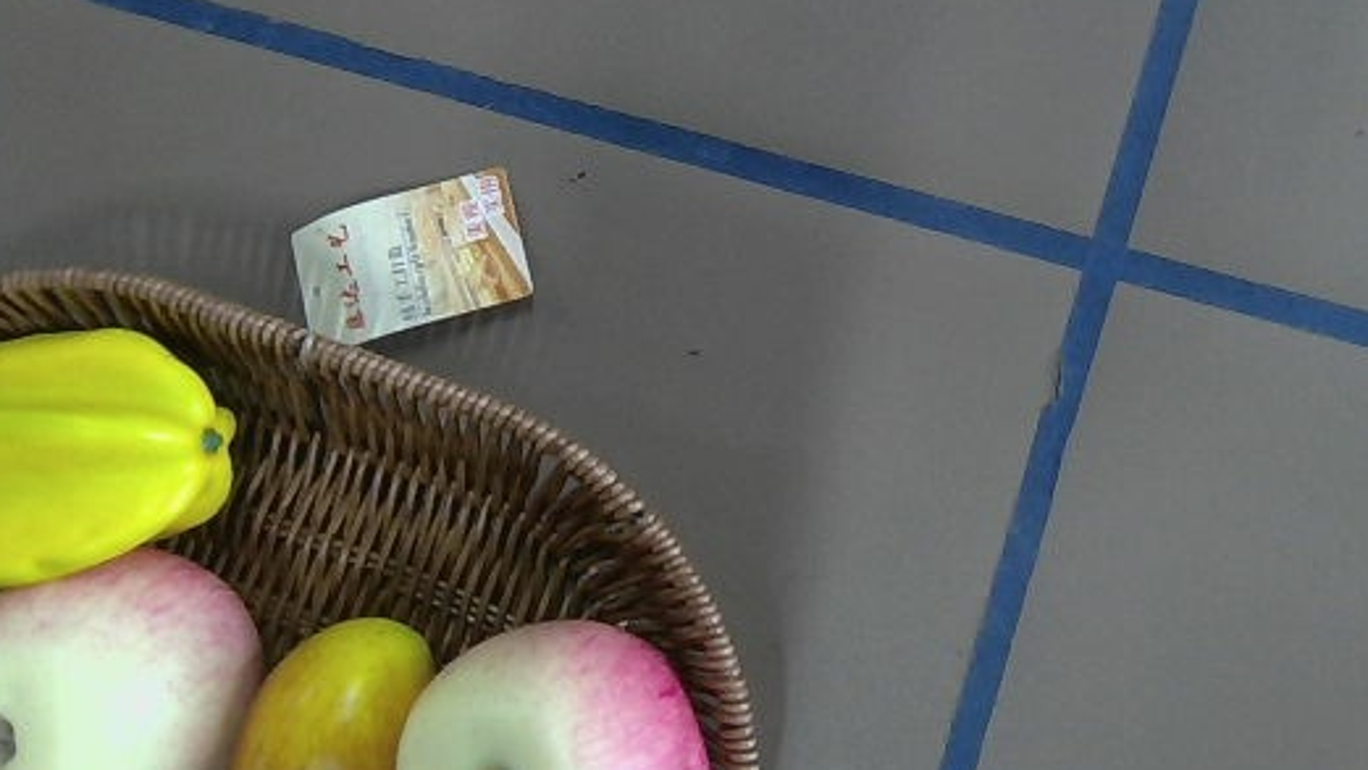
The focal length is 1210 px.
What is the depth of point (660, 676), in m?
0.312
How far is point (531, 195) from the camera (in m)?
0.371
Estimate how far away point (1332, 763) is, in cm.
34.6
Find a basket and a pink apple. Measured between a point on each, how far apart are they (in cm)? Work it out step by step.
Basket: pixel (403, 495), depth ≈ 36.6 cm
Pink apple: pixel (552, 760), depth ≈ 28.1 cm
Offset across the image ≈ 7.5 cm
Depth offset = 36.6 - 28.1 = 8.5 cm
Total distance = √(offset across the image² + depth offset²) = √(7.5² + 8.5²) = 11.3 cm
